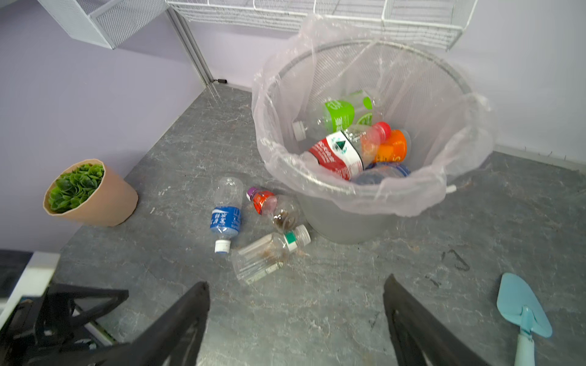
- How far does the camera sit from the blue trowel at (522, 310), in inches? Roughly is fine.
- 13 in.
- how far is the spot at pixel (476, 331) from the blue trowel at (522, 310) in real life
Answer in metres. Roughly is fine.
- 0.08 m.
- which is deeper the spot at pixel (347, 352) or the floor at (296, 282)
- The floor at (296, 282).
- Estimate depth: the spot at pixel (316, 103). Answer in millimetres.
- 376 mm.
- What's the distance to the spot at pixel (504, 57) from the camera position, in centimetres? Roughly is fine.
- 41 cm.
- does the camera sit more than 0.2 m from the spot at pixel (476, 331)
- Yep.
